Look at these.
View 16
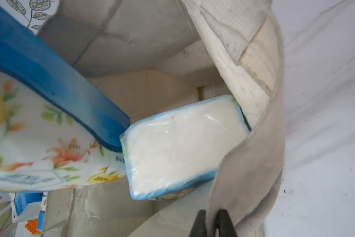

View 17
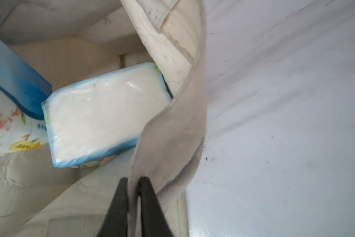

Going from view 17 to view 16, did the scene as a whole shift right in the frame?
yes

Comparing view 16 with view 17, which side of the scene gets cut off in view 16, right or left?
right

